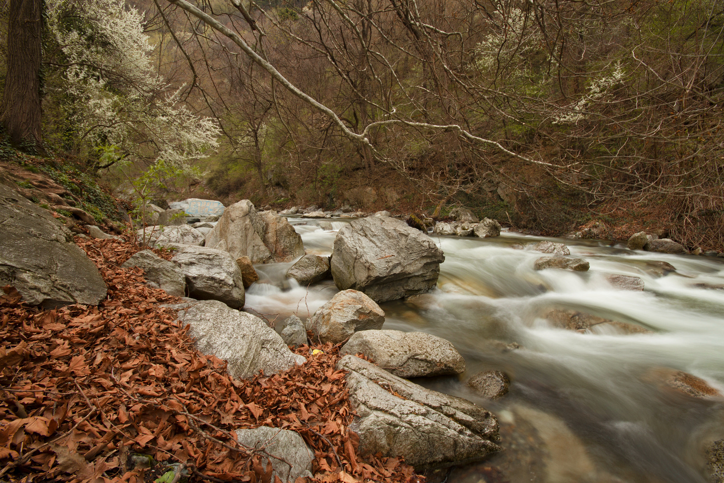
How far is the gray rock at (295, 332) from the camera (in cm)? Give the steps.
Endpoints: (293, 314), (293, 346)
Actual span ≈ 35.6 cm
Apparent span = 346 − 314 = 32 px
Focal length ≈ 310 px
Distance = focal length × actual span ÷ apparent span = 310 × 35.6 ÷ 32 = 344.9 cm
